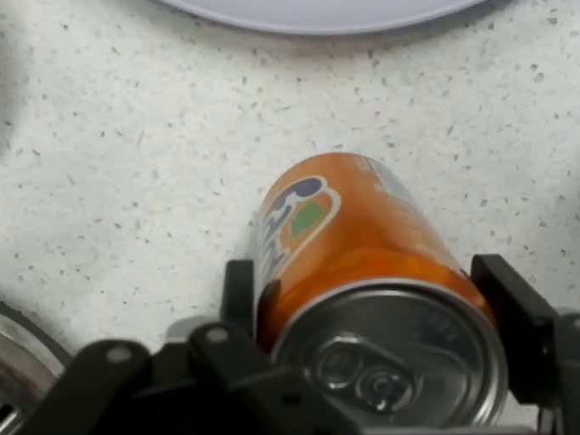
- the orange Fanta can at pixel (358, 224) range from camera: 6 inches.
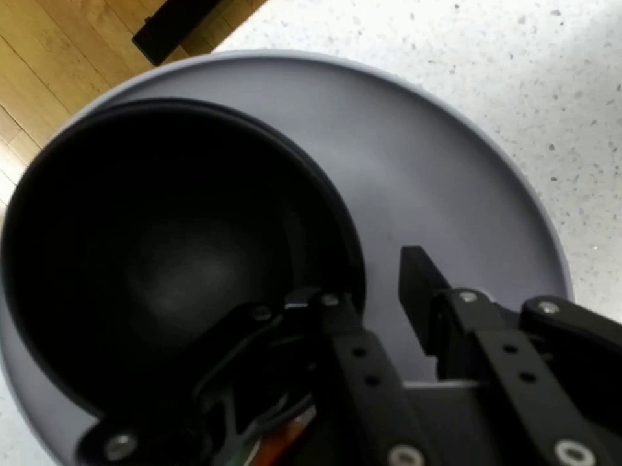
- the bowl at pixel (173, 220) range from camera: 8 inches.
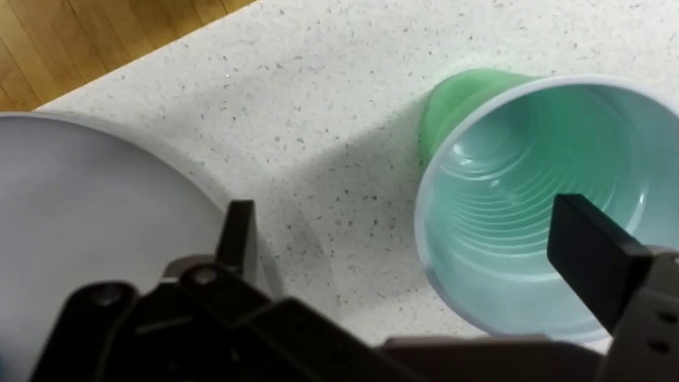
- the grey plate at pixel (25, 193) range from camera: 12 inches.
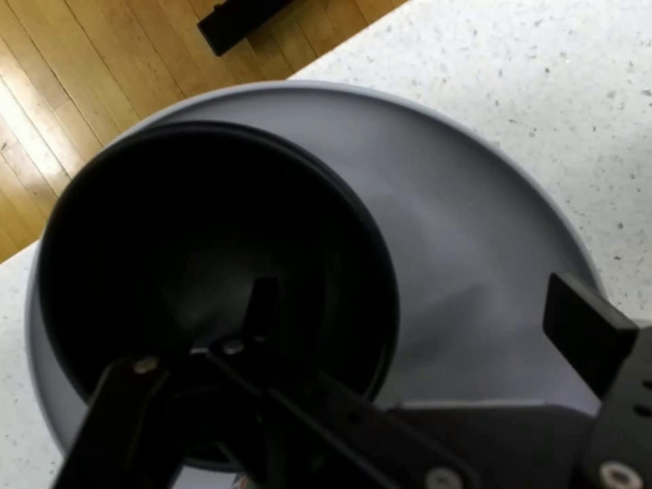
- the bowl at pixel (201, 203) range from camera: 7 inches.
